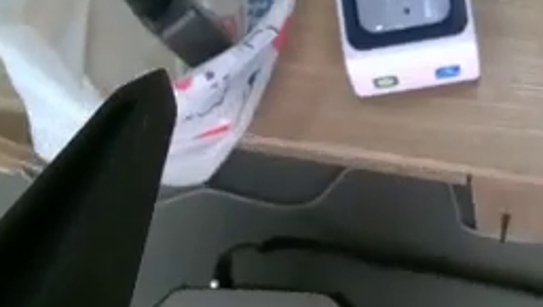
Where along the depth axis is point (362, 13), counting from the camera? A rough figure will do. -> 482 mm.
please estimate depth for point (362, 140)
A rough figure will do. -> 518 mm.
Find the depth of point (385, 136). A rough figure will do. -> 514 mm.
Please report the distance between the lens and point (383, 240). A rough figure will do. -> 1152 mm.
How far into the scene is point (370, 37), counting from the camera? A rough figure will do. -> 474 mm.
